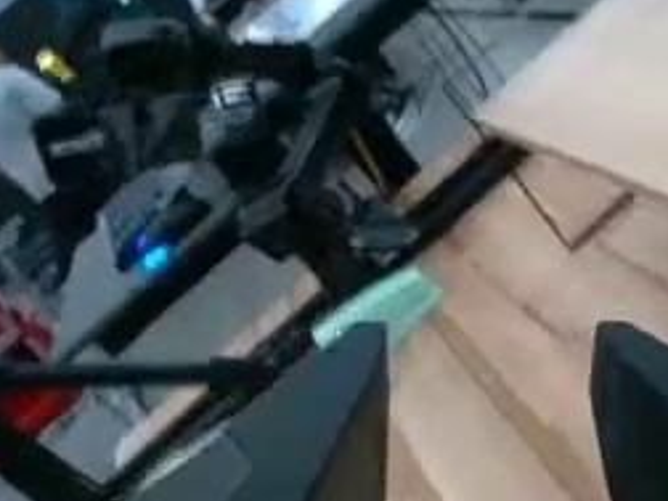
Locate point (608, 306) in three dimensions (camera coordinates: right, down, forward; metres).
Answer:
(0.203, 0.041, 0.621)

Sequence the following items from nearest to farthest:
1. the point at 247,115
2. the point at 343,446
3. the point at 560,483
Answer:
1. the point at 343,446
2. the point at 560,483
3. the point at 247,115

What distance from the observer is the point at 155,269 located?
1.292 m

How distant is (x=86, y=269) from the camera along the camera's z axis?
1.634 meters

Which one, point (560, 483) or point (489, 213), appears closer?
point (560, 483)

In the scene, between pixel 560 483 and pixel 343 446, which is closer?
pixel 343 446

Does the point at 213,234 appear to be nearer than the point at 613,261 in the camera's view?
No

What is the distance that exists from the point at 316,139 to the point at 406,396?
0.364 meters

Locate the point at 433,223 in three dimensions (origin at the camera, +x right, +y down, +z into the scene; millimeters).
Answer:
(113, -30, 954)

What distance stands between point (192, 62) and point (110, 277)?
736 mm

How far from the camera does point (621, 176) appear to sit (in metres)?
0.449

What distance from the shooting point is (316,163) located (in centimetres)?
95.4

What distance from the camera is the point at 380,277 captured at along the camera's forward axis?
3.000 ft

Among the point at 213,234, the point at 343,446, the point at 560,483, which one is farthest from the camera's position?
the point at 213,234

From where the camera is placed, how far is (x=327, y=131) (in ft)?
3.252

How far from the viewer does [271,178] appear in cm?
89.6

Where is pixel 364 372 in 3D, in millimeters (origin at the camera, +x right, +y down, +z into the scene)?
(3, 12, 89)

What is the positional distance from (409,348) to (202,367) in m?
0.269

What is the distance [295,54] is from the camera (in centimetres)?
103.9

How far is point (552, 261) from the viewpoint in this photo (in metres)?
0.725

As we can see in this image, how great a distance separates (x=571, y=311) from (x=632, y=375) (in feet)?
1.900

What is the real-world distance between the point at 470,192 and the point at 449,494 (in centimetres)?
45.1

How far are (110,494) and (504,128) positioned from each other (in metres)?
0.634
